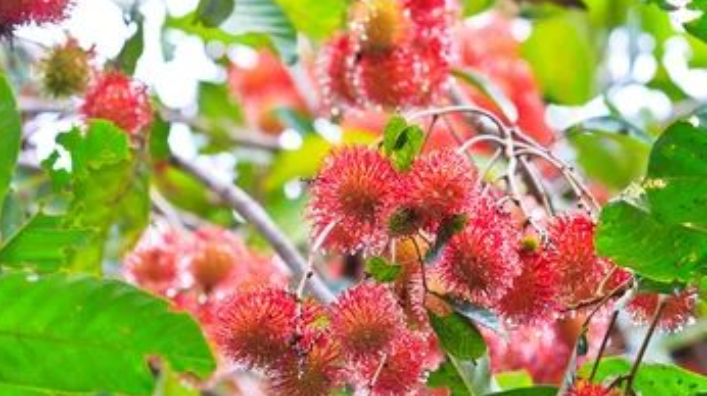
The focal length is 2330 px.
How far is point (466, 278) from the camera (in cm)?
120.8
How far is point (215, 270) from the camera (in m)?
1.672
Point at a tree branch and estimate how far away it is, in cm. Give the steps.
Pixel: (254, 221)
Endpoints: (172, 154), (332, 297)
Size in pixels = √((332 − 172)² + (297 − 154)²) = 215 px
Real size ≈ 15.3 cm
Depth = focal length × real size / size in pixels = 2330 × 15.3 / 215 = 165.8 cm
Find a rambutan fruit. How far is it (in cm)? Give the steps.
Pixel: (352, 199)
Endpoints: (342, 250), (362, 145)
Size in pixels = √((362 − 342)² + (250 − 145)²) = 107 px
Real size ≈ 5.5 cm
Depth = focal length × real size / size in pixels = 2330 × 5.5 / 107 = 119.8 cm
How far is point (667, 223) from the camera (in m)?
1.143
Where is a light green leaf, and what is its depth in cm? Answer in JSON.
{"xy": [70, 335], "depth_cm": 120.8}
